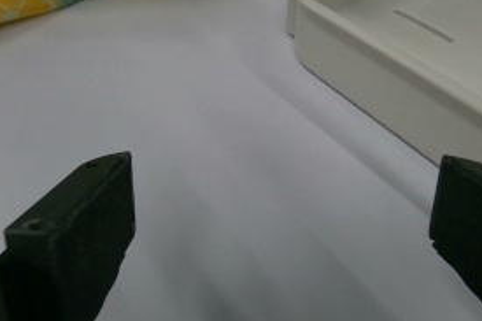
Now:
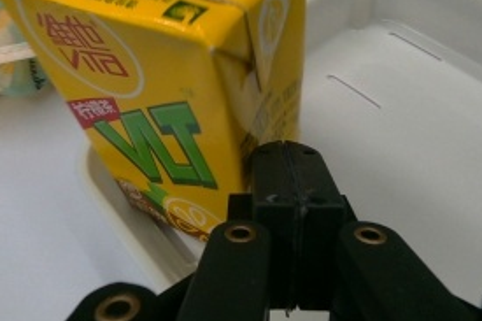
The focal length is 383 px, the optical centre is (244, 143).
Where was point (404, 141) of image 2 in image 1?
out of view
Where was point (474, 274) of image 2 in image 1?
out of view
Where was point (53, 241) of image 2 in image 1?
[241, 83]
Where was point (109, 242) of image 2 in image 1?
[296, 85]
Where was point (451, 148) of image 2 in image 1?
out of view
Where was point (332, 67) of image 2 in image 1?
out of view
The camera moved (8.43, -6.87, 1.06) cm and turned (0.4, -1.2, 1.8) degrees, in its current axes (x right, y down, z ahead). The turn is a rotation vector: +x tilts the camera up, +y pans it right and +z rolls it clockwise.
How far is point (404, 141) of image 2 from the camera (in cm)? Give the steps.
Same point in image 1: out of view, so can't triangulate
Depth ≈ 18.8 cm
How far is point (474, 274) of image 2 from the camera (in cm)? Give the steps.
Same point in image 1: out of view, so can't triangulate
Depth ≈ 15.0 cm
